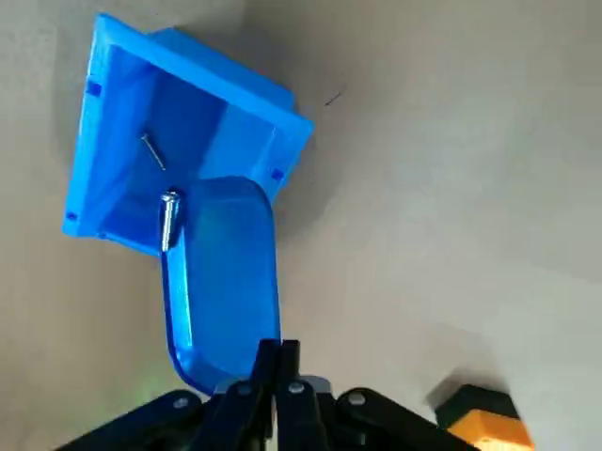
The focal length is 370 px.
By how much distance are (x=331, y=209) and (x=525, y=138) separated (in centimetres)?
15.4

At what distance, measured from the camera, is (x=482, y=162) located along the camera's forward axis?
27.8cm

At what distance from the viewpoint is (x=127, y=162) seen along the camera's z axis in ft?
0.87

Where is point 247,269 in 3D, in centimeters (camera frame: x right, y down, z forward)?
(-2.5, 2.0, 16.9)

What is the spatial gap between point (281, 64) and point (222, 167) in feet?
0.30

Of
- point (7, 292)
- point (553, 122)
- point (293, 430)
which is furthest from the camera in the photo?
point (7, 292)

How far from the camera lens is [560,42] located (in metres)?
0.23

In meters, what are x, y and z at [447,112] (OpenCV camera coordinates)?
(0.103, -0.082, 0.257)

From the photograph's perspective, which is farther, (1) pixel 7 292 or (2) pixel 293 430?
(1) pixel 7 292

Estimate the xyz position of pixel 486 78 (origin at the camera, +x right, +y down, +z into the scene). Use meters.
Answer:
(0.124, -0.100, 0.243)

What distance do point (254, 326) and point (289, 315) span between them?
22.1 cm

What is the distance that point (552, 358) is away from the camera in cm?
41.1

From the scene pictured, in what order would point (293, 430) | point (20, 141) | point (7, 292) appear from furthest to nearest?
point (7, 292) → point (20, 141) → point (293, 430)

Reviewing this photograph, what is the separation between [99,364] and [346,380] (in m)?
0.31

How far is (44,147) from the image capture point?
0.943 feet

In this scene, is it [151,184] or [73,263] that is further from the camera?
[73,263]

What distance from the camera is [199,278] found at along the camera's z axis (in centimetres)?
17.3

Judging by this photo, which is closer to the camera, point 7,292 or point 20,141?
point 20,141

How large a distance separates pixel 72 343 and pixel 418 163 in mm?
439

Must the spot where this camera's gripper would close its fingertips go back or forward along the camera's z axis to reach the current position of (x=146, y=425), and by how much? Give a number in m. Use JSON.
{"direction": "back", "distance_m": 0.063}

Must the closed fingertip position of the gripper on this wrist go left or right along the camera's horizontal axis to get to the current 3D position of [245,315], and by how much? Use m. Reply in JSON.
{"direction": "left", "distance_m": 0.018}

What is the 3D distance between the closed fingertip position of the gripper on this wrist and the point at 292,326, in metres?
0.25

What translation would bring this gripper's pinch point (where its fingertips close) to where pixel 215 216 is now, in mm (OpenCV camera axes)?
(-31, -59, 12)

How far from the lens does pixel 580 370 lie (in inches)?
16.56

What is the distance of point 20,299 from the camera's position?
393 mm

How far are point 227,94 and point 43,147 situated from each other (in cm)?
19.6

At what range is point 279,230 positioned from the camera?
1.066ft
